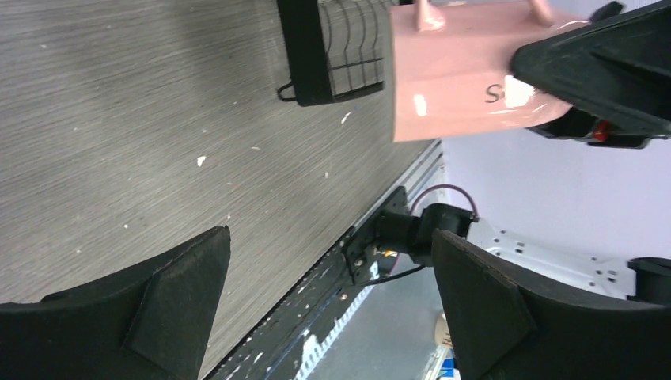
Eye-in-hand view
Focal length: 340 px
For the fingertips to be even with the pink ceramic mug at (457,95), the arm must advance 7.6 cm.
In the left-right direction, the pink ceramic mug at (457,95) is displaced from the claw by 6.9 cm right.
